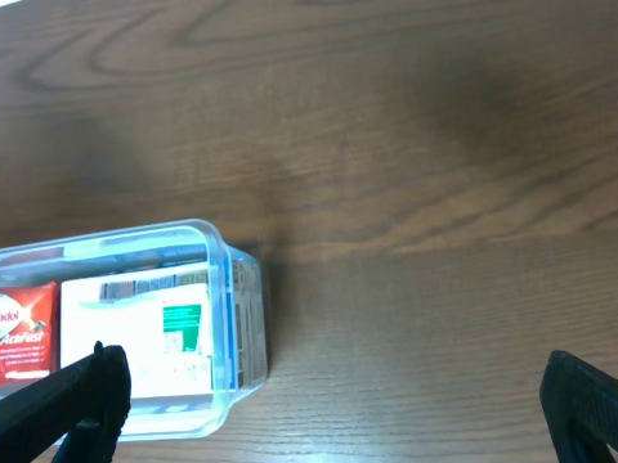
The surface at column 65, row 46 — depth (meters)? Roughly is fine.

It's about 0.47 m away.

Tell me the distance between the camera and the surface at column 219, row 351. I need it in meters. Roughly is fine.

Estimated at 0.28 m.

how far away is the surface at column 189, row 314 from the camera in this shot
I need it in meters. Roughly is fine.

0.31 m from the camera.

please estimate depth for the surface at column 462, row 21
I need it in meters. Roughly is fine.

It's roughly 0.35 m from the lens.

